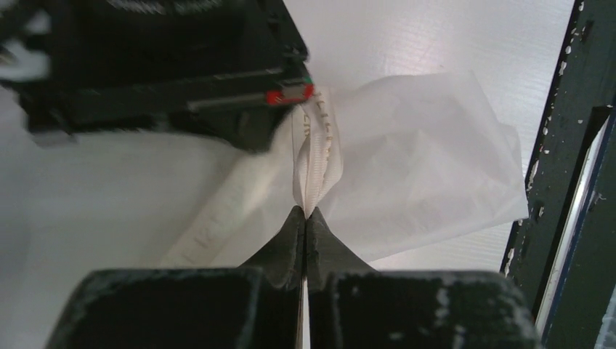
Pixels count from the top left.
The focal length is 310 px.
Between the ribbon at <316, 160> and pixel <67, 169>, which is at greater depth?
Pixel <67, 169>

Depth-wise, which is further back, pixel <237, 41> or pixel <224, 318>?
Pixel <237, 41>

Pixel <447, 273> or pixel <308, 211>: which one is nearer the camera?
Pixel <447, 273>

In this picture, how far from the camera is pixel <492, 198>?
Roughly 25.7 cm

